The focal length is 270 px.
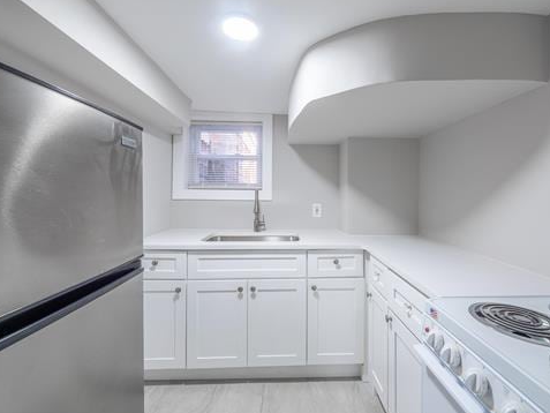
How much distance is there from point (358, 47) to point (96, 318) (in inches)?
55.1

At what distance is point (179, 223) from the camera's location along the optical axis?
255cm

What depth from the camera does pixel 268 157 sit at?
2.48 m

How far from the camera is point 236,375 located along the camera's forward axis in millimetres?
1884

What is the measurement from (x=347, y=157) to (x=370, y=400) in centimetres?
170

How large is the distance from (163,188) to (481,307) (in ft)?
7.56

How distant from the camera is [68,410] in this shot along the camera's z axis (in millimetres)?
663

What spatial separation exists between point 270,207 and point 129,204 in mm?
1665

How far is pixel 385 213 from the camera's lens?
2160mm

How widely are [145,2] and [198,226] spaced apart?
1.76 m

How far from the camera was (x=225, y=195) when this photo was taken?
2.52m

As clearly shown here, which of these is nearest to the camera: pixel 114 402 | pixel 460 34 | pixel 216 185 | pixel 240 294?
pixel 114 402

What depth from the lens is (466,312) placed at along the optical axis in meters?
0.79

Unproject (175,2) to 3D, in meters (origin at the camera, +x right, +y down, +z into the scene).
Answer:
(-0.40, -0.84, 1.10)

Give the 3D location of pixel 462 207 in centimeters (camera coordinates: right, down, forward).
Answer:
(119, 0, 158)

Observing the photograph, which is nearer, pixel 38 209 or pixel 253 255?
pixel 38 209

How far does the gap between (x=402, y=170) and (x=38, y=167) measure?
7.31ft

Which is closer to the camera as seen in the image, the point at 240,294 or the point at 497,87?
the point at 497,87

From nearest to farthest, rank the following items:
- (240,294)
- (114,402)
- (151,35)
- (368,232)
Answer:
(114,402)
(151,35)
(240,294)
(368,232)

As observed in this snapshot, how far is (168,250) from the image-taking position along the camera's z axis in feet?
6.03

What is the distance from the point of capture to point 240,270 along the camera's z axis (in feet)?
5.98

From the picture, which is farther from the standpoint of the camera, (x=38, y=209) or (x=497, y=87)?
(x=497, y=87)

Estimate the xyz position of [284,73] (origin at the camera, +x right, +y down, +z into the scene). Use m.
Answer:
(0.07, -0.85, 1.67)
